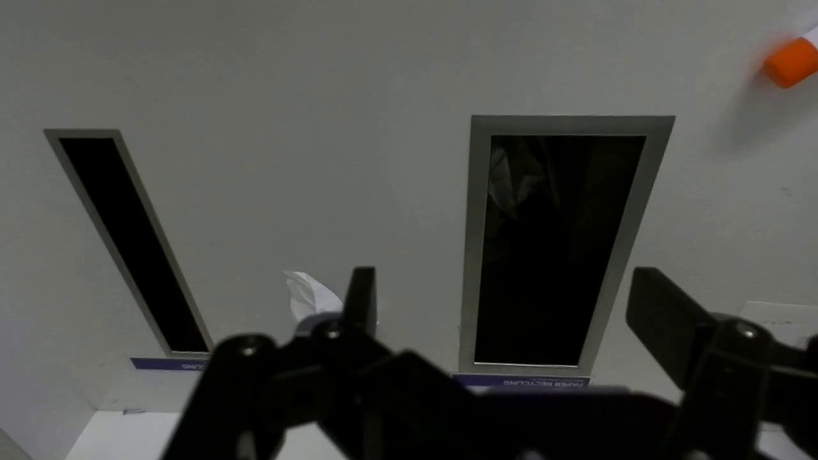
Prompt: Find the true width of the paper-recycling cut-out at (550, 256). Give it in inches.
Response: ~6.4 inches

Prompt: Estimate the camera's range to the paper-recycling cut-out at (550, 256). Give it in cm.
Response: ~46.9 centimetres

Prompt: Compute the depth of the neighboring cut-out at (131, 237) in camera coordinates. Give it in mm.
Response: ~484 millimetres

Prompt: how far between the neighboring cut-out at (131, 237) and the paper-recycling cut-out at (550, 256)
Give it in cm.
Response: ~42.9 centimetres

